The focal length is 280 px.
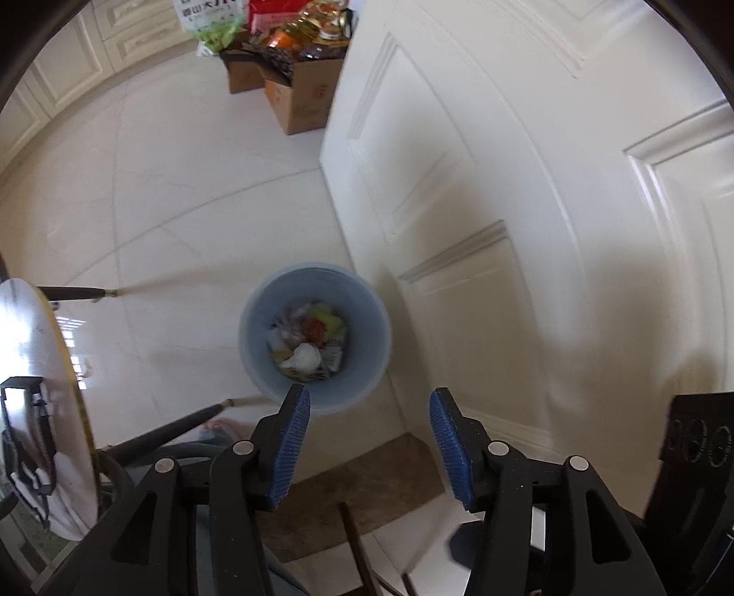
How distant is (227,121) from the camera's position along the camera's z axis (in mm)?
653

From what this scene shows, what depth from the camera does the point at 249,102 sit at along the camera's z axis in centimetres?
67.1

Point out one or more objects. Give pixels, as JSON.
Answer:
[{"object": "white door", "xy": [504, 183]}, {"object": "blue bin", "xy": [314, 337]}, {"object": "pale tile floor", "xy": [183, 193]}]

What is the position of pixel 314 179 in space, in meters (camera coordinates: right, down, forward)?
(-0.133, -0.344, 0.703)

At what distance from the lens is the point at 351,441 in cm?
64.6

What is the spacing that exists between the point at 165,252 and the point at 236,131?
0.392 meters

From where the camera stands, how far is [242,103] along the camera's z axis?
2.187ft

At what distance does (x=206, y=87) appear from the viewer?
2.095 feet

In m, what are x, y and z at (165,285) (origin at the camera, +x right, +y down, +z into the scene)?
(-0.491, -0.061, 0.592)

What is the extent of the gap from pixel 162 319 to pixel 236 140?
1.706ft

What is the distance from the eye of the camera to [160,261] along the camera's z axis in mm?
591

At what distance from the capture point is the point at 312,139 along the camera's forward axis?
71.6 cm

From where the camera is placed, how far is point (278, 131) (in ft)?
2.254
